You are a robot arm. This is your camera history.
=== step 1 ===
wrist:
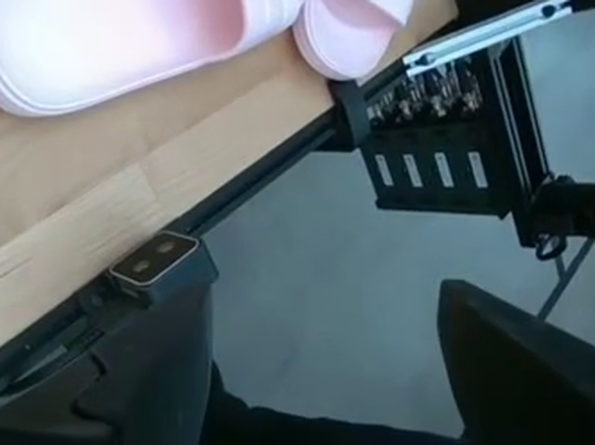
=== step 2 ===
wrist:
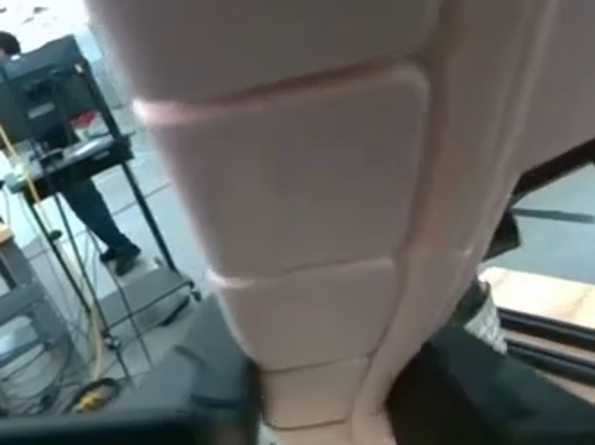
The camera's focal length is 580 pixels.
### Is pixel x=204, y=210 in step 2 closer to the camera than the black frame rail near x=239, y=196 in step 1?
yes

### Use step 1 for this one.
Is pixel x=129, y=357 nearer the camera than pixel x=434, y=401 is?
yes

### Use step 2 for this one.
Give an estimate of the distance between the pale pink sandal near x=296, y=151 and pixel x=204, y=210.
~1.2 cm

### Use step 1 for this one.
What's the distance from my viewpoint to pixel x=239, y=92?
~40.2 cm

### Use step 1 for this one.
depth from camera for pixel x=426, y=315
~204.8 cm

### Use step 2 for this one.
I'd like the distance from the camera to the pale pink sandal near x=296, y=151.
~5.6 cm

